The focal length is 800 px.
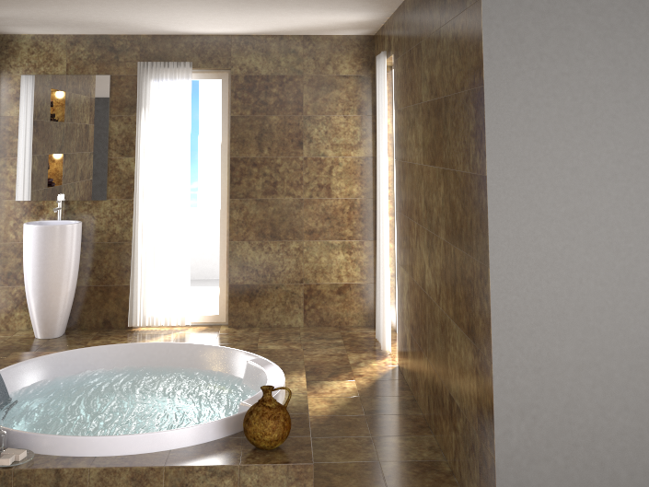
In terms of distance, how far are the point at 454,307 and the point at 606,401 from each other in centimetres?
84

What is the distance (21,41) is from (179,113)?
5.02 ft

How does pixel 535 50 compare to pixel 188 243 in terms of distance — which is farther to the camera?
pixel 188 243

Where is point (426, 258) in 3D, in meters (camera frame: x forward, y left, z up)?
(4.65, -0.57, -0.07)

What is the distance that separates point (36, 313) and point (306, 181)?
7.90ft

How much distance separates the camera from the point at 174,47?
6785mm

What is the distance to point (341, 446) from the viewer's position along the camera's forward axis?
4.51 m

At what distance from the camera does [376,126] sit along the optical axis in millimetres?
6466

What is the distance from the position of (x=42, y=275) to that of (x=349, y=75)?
9.84 feet

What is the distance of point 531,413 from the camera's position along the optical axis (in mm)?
3327

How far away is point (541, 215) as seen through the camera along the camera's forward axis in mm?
3238

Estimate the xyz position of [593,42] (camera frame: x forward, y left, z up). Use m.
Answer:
(3.16, -1.10, 0.80)

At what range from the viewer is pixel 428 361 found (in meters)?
4.73

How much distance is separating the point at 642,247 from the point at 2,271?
542 centimetres

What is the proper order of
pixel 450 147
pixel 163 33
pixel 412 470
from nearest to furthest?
pixel 450 147 → pixel 412 470 → pixel 163 33

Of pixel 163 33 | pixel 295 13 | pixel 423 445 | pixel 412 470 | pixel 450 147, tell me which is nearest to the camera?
pixel 450 147

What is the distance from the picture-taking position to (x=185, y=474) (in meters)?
3.93

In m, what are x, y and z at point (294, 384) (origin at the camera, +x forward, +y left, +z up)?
(5.12, 0.18, -0.81)

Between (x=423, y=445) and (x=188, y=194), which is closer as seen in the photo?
(x=423, y=445)

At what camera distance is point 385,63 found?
601 centimetres

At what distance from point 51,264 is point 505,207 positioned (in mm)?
4406

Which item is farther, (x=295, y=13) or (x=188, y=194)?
(x=188, y=194)

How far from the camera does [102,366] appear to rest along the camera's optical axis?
18.3ft
